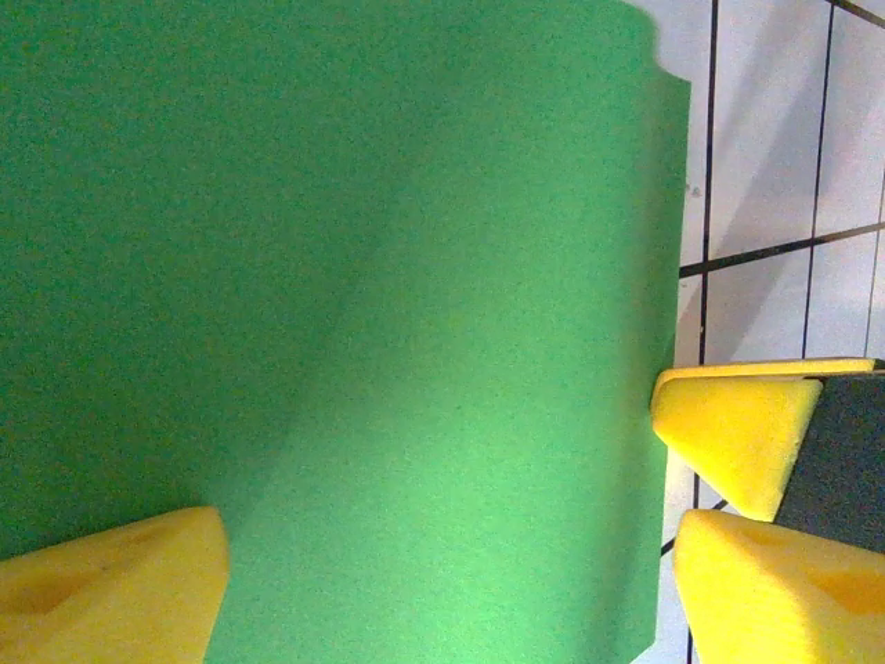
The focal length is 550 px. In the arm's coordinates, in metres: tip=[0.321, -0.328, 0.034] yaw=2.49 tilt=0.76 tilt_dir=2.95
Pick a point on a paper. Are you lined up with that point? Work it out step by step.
Paper: pixel (346, 277)
Where the gripper would land if lowered vertically: (365, 485)
Offset right in the picture ≈ -0.004 m
Offset up in the picture ≈ 0.043 m
Picture right, in the arm's axes = (cos(yaw), sin(yaw)) = (cos(2.49), sin(2.49)) = (-0.795, 0.606)
Picture up, in the arm's axes = (-sin(yaw), cos(yaw)) = (-0.606, -0.795)
Move = offset right · picture right + offset up · picture up = -0.004 · (-0.795, 0.606) + 0.043 · (-0.606, -0.795) = (-0.023, -0.037) m
Goal = tip + move = (0.321, -0.328) + (-0.023, -0.037) = (0.298, -0.365) m
Distance to move = √((-0.023)² + (-0.037)²) = 0.044 m
Lined up (within 0.02 m)? 0.044 ≥ 0.02, so no
